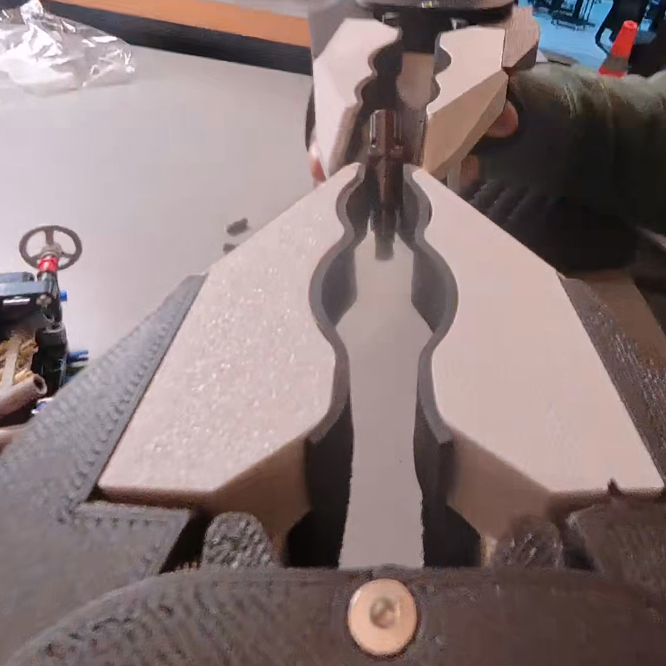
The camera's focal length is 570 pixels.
Which lies at a shorter distance from the camera: pixel (628, 2) or pixel (118, 459)?
1: pixel (628, 2) 2: pixel (118, 459)
=> 2
Which one is less deep in the scene, pixel (579, 495) or pixel (418, 175)?
1: pixel (579, 495) 2: pixel (418, 175)
=> 1
Which has more distance from the camera: pixel (309, 615) or pixel (150, 390)?
1: pixel (150, 390) 2: pixel (309, 615)
=> 1
What distance separates pixel (163, 439) from the camera?
1: 2.1 in 2: 3.0 in
=> 2
distance pixel (163, 439) and pixel (579, 495)
1: 0.9 in 2: 1.9 in
=> 2
